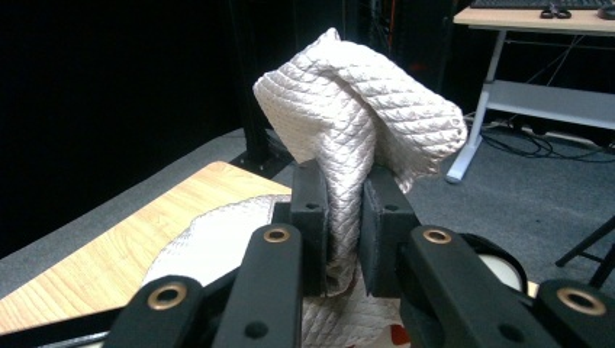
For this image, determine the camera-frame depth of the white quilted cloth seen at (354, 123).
8.8 centimetres

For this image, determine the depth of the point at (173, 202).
60.0 centimetres

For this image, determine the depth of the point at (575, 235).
121.9 centimetres

